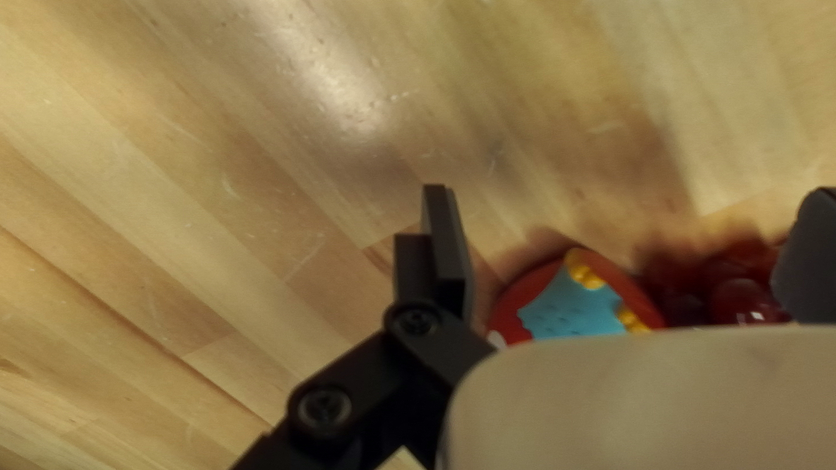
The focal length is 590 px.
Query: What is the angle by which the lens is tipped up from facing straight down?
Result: ~40°.
